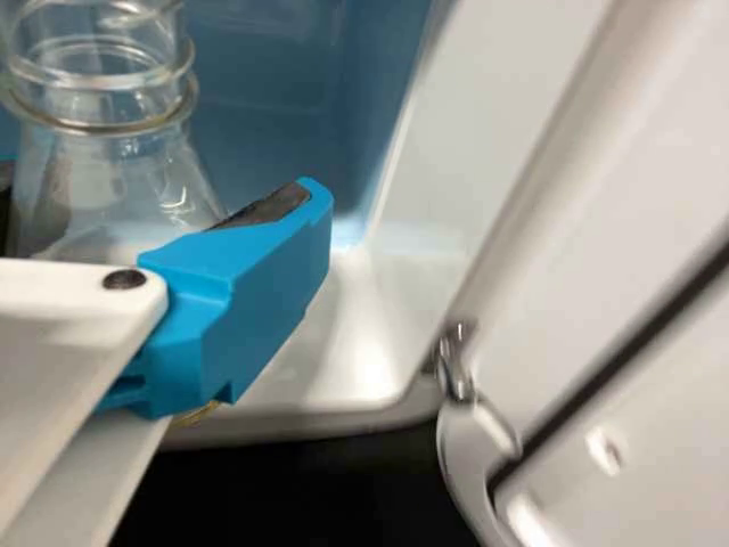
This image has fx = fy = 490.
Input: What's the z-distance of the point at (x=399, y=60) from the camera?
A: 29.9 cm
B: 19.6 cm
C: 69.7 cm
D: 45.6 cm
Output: B
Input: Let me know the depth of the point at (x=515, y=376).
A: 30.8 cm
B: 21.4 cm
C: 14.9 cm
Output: C
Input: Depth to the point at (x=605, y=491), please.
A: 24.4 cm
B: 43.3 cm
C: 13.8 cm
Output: C
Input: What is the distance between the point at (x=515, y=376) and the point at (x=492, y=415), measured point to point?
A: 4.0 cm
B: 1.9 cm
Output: B
